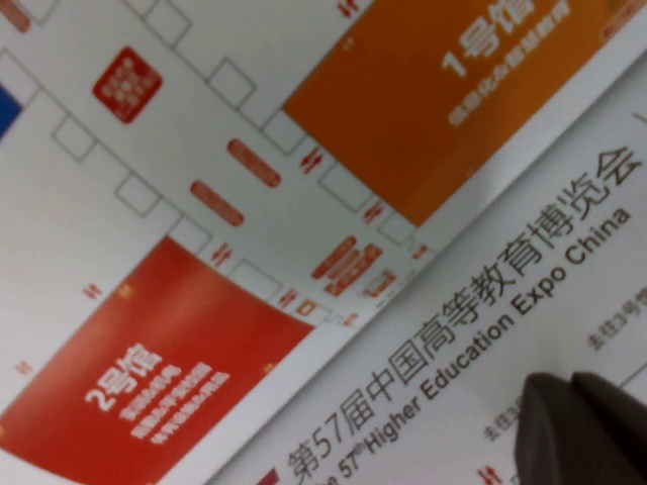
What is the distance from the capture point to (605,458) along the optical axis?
85mm

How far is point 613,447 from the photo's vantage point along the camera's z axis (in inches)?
3.48

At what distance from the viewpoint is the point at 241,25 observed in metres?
0.116

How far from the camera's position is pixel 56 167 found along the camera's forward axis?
0.399 ft

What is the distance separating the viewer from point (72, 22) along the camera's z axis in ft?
0.369

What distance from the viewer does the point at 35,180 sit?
0.122 m

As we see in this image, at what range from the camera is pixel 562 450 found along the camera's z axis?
89 mm

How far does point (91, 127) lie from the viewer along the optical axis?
0.392 feet

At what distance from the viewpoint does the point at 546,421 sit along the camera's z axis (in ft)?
0.326
